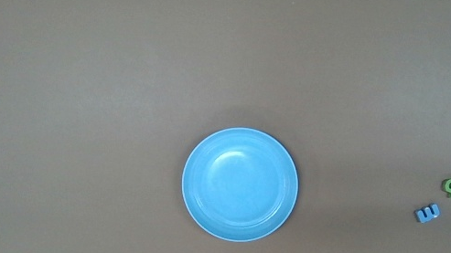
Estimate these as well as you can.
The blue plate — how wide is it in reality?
20.1 centimeters
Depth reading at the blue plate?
62.9 centimeters
